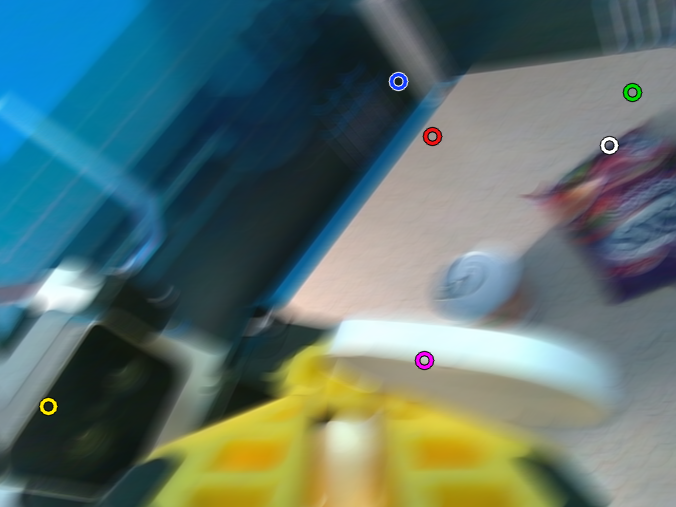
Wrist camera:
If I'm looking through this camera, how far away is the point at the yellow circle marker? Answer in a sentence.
Relative to the camera, the point at the yellow circle marker sits at a depth of 9.8cm.
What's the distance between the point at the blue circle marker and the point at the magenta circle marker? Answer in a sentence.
Between the point at the blue circle marker and the point at the magenta circle marker, the distance is 77.4cm.
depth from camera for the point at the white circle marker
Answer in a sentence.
The distance between the lens and the point at the white circle marker is 40.4cm.
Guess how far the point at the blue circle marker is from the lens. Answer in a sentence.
The point at the blue circle marker is at a depth of 76.4cm.
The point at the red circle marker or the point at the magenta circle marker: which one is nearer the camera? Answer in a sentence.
Measured from the camera, the closer of the point at the red circle marker and the point at the magenta circle marker is the point at the magenta circle marker.
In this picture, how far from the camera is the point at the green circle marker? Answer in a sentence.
The point at the green circle marker sits 46.6cm from the camera.
